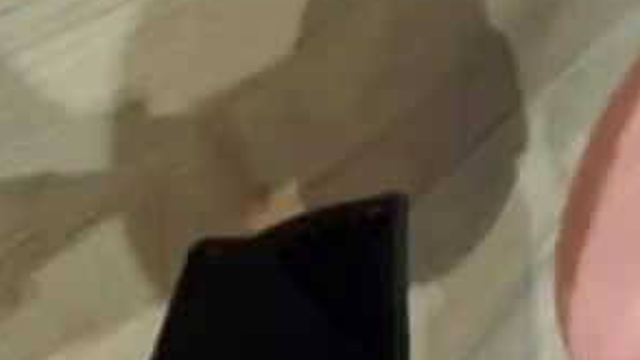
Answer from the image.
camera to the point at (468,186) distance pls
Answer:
40 centimetres.
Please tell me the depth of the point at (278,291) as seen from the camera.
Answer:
13 centimetres.
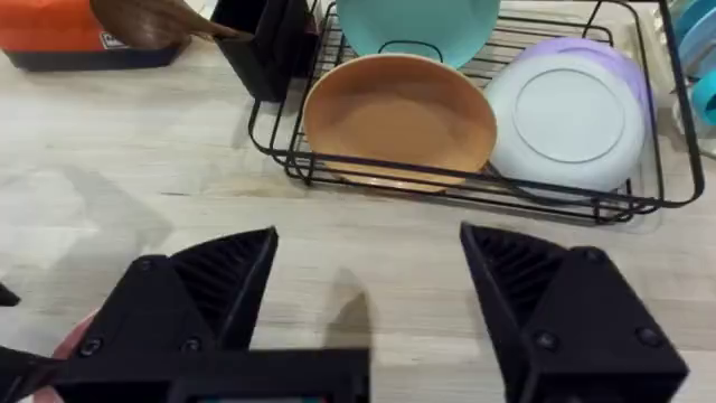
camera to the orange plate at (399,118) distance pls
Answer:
39 centimetres.
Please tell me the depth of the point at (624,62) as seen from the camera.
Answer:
48 centimetres.
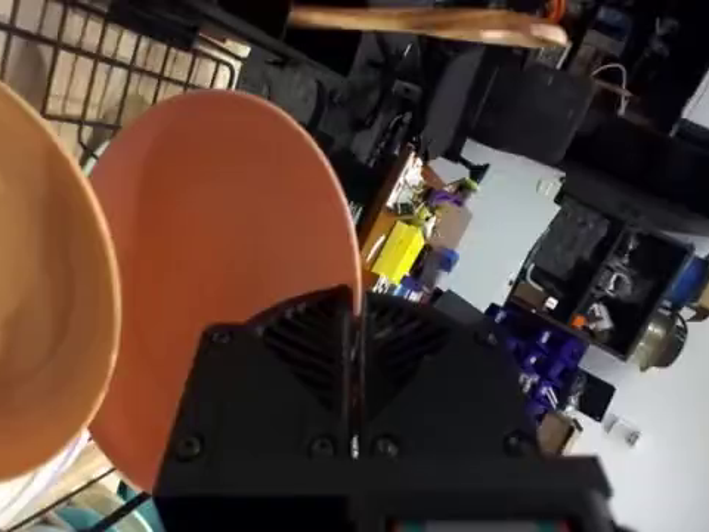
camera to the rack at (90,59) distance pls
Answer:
34 centimetres.
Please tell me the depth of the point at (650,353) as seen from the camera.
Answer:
442 centimetres.
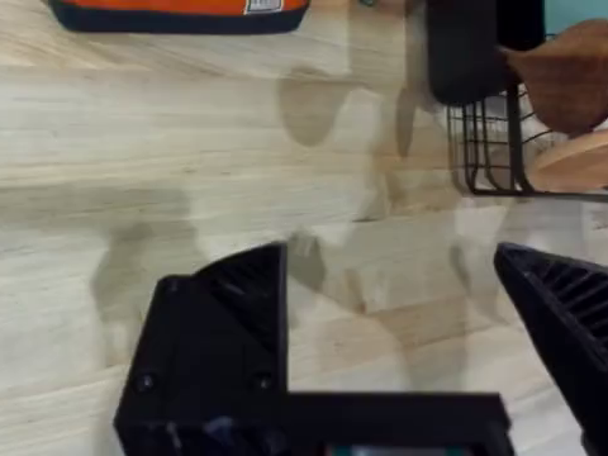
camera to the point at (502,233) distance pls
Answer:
55 centimetres.
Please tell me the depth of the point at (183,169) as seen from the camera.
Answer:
38 centimetres.
